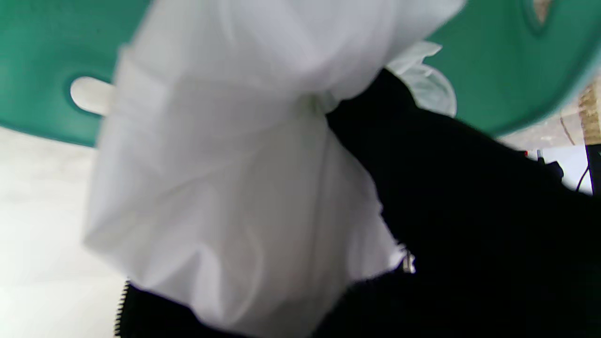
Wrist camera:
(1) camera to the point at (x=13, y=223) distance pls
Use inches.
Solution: 10.2 in from the camera.
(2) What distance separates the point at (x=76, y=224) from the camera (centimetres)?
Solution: That's 29.7 cm.
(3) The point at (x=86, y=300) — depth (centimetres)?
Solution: Depth: 29.6 cm.
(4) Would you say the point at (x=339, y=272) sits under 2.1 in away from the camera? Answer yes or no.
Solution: No
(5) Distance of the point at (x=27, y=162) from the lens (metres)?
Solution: Close to 0.269 m.
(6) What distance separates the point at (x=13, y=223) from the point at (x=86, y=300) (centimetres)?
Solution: About 11.5 cm, straight-line.
